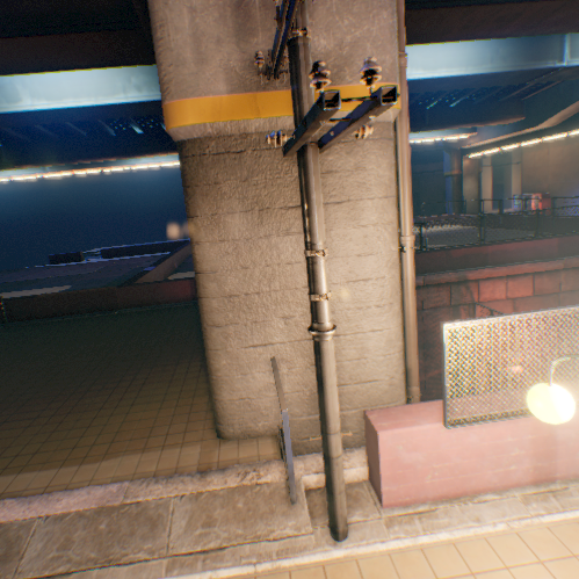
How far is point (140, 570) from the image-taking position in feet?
13.2

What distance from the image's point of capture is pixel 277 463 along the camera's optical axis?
202 inches

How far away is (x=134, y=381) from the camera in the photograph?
26.5 feet

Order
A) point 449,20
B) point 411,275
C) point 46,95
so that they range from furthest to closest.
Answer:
point 46,95 > point 449,20 > point 411,275

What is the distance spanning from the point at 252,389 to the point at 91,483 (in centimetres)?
248

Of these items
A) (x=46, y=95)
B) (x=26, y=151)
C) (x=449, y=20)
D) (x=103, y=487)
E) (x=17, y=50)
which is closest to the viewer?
(x=103, y=487)

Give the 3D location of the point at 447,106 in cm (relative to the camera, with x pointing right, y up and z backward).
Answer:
(1086, 1273, -2548)

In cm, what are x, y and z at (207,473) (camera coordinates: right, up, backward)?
(-110, -242, -502)

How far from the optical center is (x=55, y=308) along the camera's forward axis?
13.9 meters

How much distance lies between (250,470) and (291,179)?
155 inches

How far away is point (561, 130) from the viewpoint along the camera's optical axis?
25.3 metres

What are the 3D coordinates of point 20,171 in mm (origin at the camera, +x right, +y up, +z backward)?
(-21056, 9277, -27456)

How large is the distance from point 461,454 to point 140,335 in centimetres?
918

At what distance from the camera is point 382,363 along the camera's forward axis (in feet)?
19.2

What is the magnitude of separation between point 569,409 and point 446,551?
89.2 inches

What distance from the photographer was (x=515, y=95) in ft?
85.0

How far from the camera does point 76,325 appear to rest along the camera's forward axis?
1279cm

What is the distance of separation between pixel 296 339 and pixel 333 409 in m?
1.80

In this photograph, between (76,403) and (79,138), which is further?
(79,138)

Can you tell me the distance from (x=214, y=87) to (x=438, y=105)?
84.2ft

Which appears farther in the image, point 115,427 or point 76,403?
point 76,403

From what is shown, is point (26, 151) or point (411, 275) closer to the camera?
point (411, 275)

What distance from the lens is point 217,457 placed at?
5.42 m
